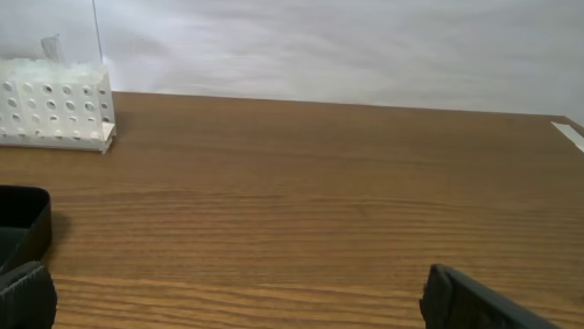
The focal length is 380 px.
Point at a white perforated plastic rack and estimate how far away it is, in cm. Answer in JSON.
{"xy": [22, 102], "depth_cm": 43.4}
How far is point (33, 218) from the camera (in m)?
0.34
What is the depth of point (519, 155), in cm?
51.6
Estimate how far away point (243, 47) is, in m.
0.58
